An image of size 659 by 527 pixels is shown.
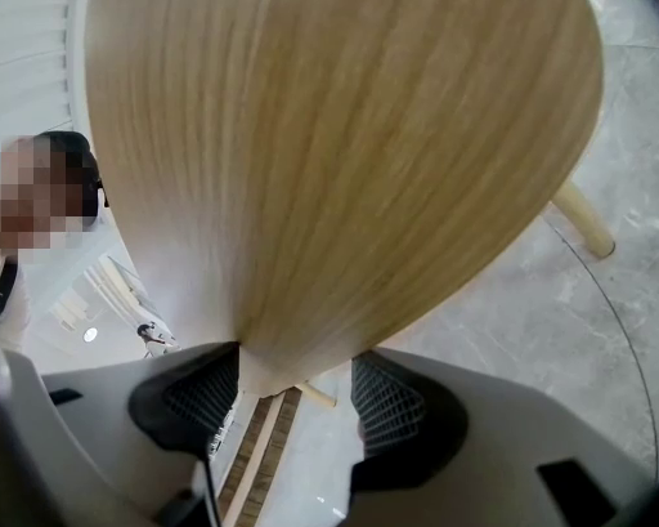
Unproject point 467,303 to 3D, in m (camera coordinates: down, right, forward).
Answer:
(0.085, 0.293, 0.377)

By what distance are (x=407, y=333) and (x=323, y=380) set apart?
22.70 inches

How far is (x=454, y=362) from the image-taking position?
34.3 centimetres

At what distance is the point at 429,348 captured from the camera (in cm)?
42.2

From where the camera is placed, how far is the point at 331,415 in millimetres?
656

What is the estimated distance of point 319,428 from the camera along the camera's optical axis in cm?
67.3

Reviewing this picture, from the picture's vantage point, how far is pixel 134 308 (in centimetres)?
462.4

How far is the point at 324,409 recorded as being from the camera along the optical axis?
0.72 meters

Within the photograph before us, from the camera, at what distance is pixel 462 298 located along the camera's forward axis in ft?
1.29

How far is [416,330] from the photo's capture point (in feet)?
1.61

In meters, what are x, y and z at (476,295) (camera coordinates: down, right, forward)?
(0.068, 0.304, 0.362)

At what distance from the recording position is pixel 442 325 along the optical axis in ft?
1.37

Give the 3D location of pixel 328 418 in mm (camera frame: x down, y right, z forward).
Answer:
(602, 15, 659)
